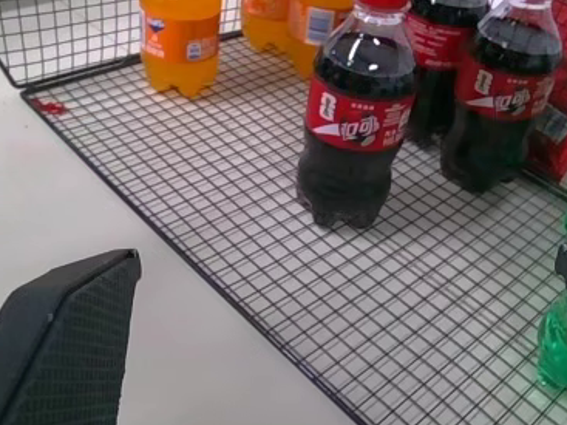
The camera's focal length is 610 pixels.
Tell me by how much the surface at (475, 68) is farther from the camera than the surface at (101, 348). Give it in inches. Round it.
About 12 in further away.
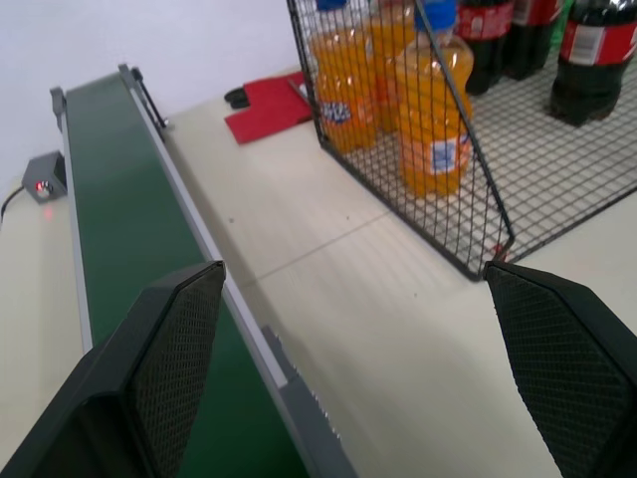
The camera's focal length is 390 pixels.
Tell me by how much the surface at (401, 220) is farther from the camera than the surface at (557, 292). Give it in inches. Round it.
About 11 in further away.
